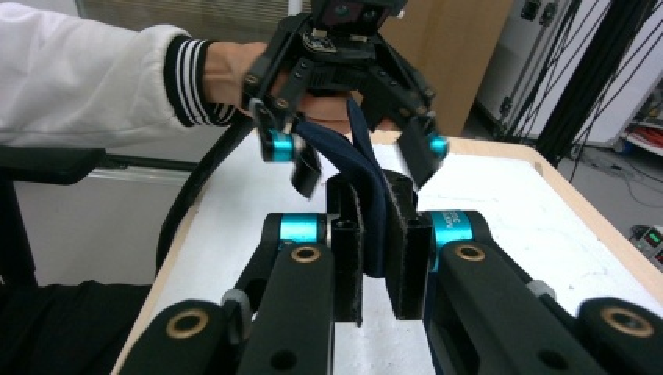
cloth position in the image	(x=368, y=167)
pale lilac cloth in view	N.
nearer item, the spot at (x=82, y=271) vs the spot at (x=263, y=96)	spot at (x=263, y=96)
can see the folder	N.
